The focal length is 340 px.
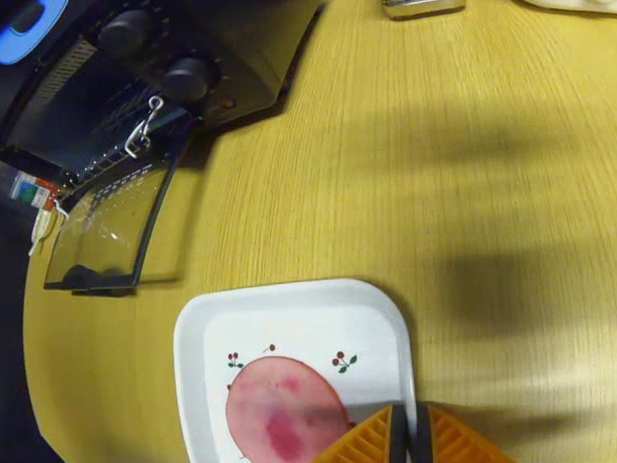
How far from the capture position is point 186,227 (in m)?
0.248

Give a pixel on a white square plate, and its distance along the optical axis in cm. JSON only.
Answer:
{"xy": [279, 318], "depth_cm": 18.4}

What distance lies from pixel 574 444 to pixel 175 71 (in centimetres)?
33.3

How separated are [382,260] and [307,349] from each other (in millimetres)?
67

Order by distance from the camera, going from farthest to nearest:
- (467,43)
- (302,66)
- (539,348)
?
(302,66)
(467,43)
(539,348)

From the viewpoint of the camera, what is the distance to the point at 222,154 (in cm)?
25.5

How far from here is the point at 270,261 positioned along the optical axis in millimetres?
203

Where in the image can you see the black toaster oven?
(205, 28)

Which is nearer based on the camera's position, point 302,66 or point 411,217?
point 411,217

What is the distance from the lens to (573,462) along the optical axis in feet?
0.277

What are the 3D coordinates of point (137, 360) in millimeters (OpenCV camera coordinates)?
(-160, 116, 246)

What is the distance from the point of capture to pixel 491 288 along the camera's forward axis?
0.137 m

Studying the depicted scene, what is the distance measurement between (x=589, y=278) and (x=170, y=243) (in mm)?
275

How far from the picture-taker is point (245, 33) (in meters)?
0.192

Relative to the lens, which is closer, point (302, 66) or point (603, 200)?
point (603, 200)

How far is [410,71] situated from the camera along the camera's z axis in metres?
0.206

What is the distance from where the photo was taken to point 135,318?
0.843 feet

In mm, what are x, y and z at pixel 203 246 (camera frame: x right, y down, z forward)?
(-76, 10, 233)

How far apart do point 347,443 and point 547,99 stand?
0.230 m
